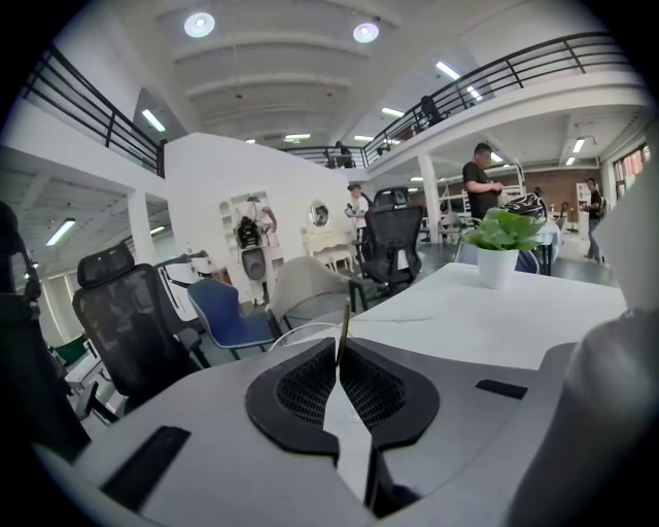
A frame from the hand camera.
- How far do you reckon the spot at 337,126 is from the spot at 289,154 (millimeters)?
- It's about 4378 mm.
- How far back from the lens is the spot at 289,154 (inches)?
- Looks like 110.6 in.
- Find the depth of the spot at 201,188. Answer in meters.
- The depth is 2.200 m.
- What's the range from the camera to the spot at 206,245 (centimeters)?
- 233.9 cm or so.
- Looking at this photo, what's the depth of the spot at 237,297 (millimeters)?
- That's 1064 mm.
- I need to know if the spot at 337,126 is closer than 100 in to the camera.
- no
